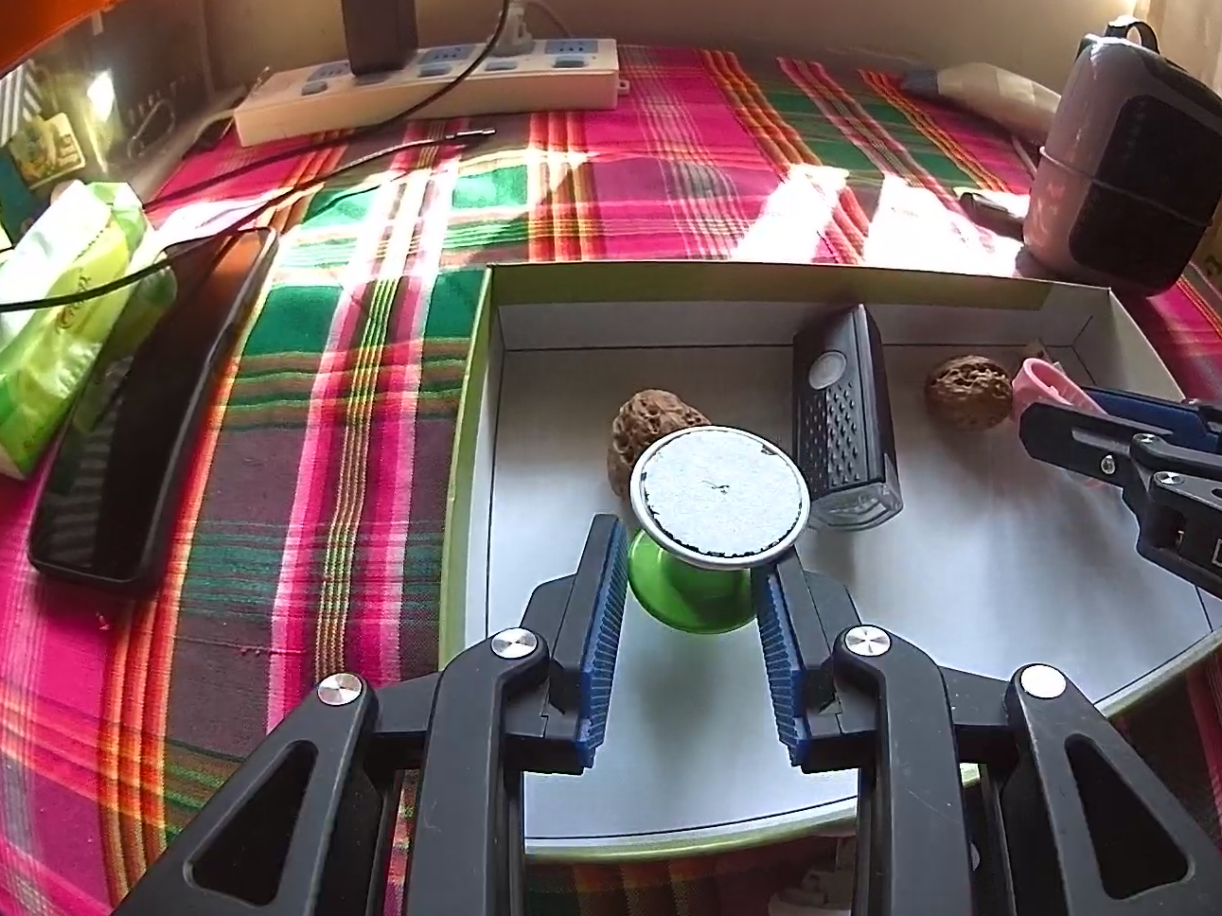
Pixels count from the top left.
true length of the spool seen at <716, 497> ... 4 centimetres.
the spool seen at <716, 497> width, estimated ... 3 centimetres.
